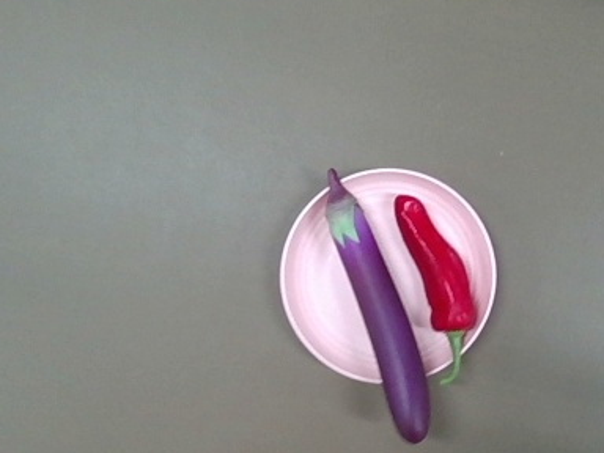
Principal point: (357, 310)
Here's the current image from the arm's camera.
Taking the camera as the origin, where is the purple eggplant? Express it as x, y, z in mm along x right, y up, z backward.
(40, -56, -524)

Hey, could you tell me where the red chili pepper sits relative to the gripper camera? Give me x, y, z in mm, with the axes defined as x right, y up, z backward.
(75, 40, -544)

